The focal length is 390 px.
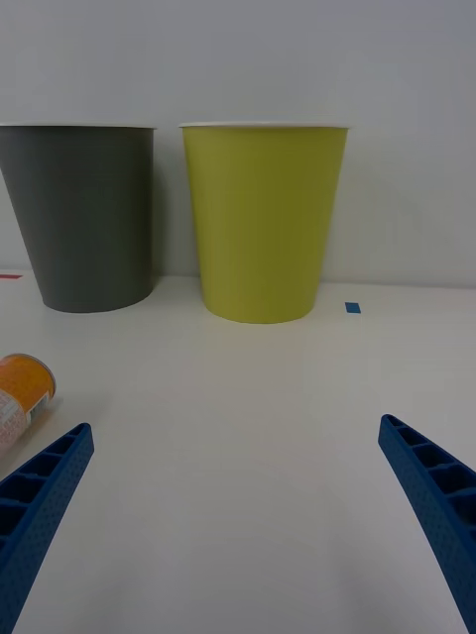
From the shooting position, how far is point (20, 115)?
0.57 metres

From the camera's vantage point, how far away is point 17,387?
0.936 ft

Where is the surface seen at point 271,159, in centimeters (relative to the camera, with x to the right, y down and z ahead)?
(3.5, -15.9, 39.1)

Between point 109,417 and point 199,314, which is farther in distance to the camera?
point 199,314

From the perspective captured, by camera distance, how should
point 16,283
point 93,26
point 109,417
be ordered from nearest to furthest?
point 109,417
point 93,26
point 16,283

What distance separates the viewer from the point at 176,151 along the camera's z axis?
574 mm

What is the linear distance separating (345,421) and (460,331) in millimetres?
255

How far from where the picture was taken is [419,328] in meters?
0.48

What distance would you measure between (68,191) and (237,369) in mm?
284

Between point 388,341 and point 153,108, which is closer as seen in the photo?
point 388,341

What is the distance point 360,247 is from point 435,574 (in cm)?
48.5

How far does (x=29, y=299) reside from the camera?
0.56 metres

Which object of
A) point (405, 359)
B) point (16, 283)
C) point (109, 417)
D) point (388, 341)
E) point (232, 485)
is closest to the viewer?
point (232, 485)

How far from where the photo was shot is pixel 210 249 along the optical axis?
474 mm

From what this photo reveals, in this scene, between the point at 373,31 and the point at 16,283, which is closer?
the point at 373,31

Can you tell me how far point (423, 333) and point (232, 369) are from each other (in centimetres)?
24.9

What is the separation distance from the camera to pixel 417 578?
0.21 metres

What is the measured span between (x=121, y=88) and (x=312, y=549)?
59.5cm

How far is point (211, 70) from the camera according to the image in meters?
0.52

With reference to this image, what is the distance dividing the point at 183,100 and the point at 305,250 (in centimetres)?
28.6

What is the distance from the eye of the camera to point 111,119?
56.1 cm

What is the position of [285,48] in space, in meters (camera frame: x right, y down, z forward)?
(0.063, -0.353, 0.503)

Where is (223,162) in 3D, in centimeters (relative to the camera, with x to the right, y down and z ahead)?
(-1.4, -16.2, 40.4)
